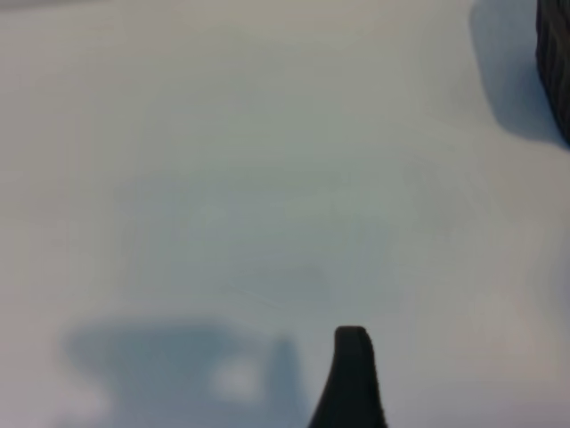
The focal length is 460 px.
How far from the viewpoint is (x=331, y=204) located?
0.36 meters

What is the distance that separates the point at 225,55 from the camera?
1.426 feet

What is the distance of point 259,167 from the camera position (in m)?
0.38

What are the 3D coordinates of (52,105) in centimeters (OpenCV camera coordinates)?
(-21.2, -8.6, 41.4)

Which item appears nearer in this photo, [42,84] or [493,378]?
[493,378]

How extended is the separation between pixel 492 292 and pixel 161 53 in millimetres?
352

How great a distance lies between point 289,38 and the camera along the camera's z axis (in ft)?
1.45

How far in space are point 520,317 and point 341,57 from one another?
26.4 centimetres

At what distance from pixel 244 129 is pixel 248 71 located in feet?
0.22

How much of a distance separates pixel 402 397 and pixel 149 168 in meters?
0.26

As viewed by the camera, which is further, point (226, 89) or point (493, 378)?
point (226, 89)

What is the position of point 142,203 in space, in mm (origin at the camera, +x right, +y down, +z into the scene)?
(-117, 1, 365)

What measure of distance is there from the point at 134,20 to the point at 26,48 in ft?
0.34

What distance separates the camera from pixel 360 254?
33.6 cm

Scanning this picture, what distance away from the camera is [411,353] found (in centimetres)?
30.4

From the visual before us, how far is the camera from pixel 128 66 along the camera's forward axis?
1.420 ft

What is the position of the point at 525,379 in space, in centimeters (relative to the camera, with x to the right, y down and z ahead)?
(14.9, 11.2, 29.4)

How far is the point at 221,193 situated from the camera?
365 millimetres

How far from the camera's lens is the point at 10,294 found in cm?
33.5

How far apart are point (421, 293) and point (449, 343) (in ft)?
0.12
